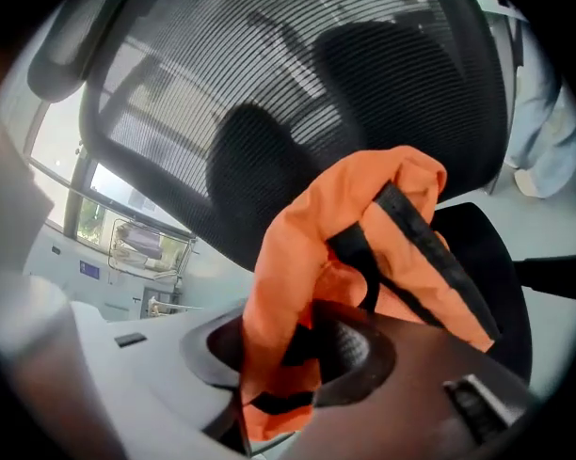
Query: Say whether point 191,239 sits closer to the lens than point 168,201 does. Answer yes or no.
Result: No.
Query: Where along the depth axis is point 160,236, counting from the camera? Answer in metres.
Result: 2.1 m.
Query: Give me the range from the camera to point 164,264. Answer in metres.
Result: 2.4 m.
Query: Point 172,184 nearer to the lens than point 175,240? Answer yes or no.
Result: Yes.
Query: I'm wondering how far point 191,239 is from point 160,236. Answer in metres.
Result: 0.6 m.
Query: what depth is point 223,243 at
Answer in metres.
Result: 0.2 m.
